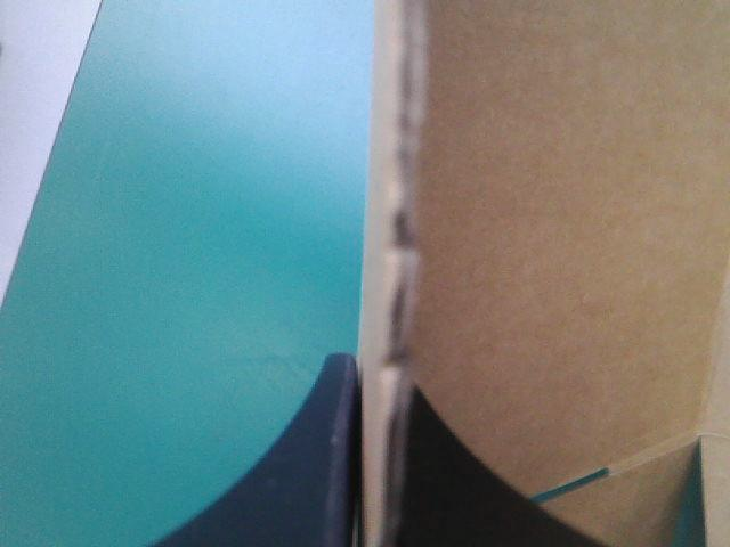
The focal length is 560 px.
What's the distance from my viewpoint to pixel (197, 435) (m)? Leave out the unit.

0.393

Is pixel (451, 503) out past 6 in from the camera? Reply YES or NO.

NO.

